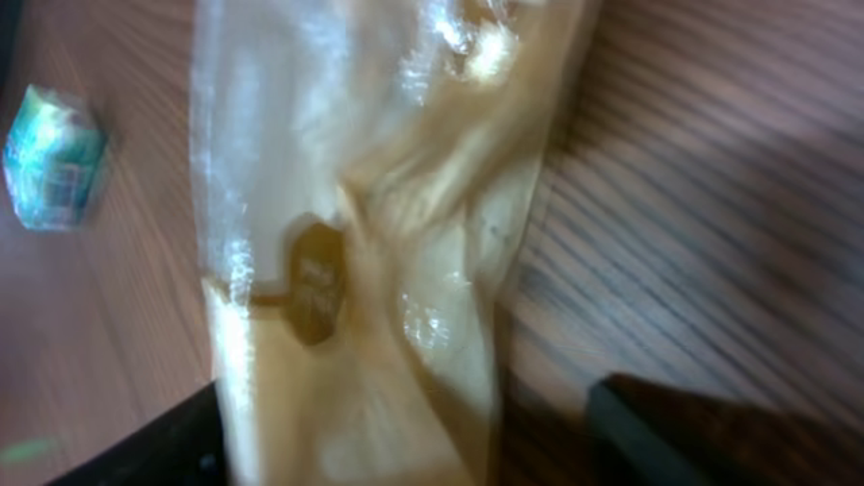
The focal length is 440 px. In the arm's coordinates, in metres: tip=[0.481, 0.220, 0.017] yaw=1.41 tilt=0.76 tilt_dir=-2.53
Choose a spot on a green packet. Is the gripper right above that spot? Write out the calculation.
Green packet: at (56, 142)
Going straight down, the gripper lands at: (448, 393)
Error right in the image ~ -0.262 m
Error up in the image ~ 0.103 m
Image right, in the arm's axes = (cos(yaw), sin(yaw)) = (cos(1.41), sin(1.41)) = (0.160, 0.987)
Image up, in the arm's axes = (-sin(yaw), cos(yaw)) = (-0.987, 0.160)
Move = error right * image right + error up * image up = -0.262 * (0.160, 0.987) + 0.103 * (-0.987, 0.160) = (-0.144, -0.242) m
Goal = tip + move = (0.481, 0.220) + (-0.144, -0.242) = (0.337, -0.022) m
Length of the move = sqrt((-0.144)**2 + (-0.242)**2) = 0.282 m
Lined up (within 0.02 m)? 0.282 >= 0.02, so no
